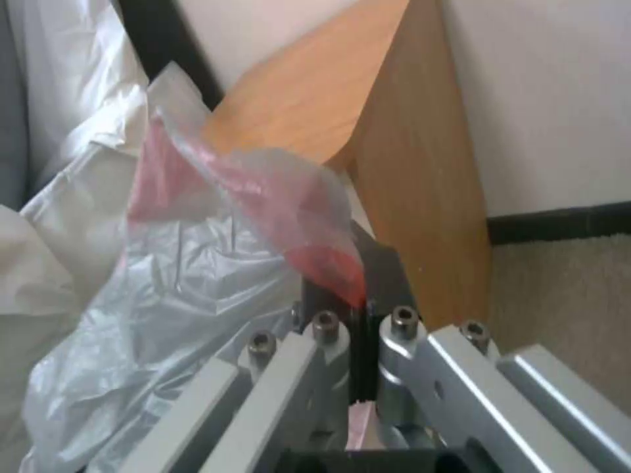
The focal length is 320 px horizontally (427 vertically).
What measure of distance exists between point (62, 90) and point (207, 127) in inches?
10.10

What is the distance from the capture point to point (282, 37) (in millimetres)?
598

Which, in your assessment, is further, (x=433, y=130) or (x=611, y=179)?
(x=611, y=179)

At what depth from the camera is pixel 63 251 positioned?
48.0cm

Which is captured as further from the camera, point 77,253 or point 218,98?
point 218,98

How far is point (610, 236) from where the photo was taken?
21.70 inches

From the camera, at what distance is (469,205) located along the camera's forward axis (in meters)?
0.54

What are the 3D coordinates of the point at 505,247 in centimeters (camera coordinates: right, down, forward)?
(38.8, 1.7, 64.8)

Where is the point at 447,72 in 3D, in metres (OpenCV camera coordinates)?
(0.194, -0.182, 0.470)

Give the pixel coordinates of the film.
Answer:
(325,263)

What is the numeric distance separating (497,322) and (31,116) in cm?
89.1

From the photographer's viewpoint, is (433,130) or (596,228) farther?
(596,228)

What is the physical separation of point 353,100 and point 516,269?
49.8 centimetres

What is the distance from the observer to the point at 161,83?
2.078ft

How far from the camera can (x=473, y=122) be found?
549mm

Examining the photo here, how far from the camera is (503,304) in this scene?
0.59 meters

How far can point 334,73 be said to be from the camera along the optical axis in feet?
1.20

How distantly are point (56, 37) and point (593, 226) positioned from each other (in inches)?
38.26
